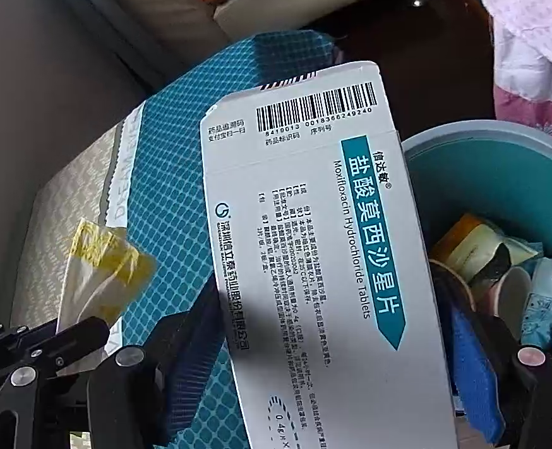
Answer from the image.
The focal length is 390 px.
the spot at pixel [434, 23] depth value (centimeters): 99.9
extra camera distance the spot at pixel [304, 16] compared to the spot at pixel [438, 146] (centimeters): 69.4
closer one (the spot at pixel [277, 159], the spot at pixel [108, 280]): spot at pixel [277, 159]
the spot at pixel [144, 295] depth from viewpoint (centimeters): 34.1
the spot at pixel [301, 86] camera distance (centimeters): 11.2
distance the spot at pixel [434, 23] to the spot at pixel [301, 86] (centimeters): 115.3
